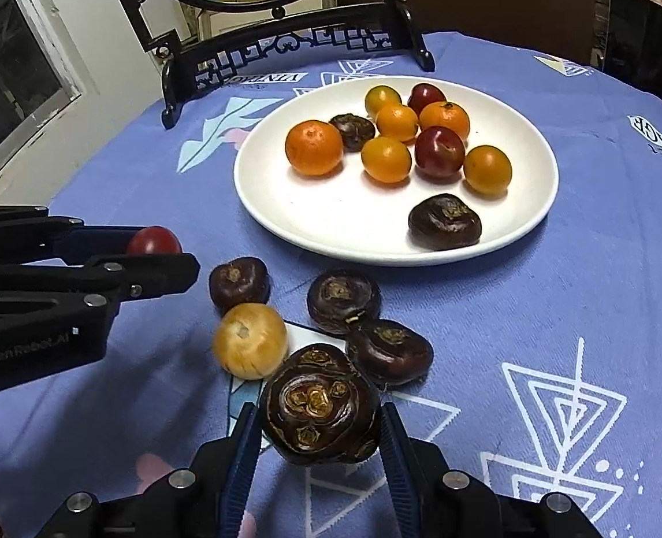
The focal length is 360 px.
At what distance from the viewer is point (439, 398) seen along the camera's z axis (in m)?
0.172

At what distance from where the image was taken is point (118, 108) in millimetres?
1132

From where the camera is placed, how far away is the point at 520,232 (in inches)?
7.35

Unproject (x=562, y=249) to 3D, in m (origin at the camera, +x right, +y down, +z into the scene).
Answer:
(0.164, -0.020, 0.214)

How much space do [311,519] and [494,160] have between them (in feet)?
0.820

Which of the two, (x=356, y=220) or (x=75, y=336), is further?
(x=356, y=220)

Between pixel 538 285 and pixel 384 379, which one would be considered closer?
pixel 384 379

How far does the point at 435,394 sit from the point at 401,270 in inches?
3.31

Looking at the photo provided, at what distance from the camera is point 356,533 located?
134 mm

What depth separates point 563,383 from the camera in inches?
6.30

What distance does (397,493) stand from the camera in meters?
0.080

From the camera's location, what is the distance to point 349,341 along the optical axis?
175 mm

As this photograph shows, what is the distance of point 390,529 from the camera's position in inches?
5.24

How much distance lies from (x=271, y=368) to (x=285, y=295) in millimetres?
59

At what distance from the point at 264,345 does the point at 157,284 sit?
0.223 feet

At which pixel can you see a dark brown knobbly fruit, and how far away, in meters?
(319,403), 0.105 meters

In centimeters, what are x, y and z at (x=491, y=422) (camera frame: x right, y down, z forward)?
(8.4, 7.6, 15.8)
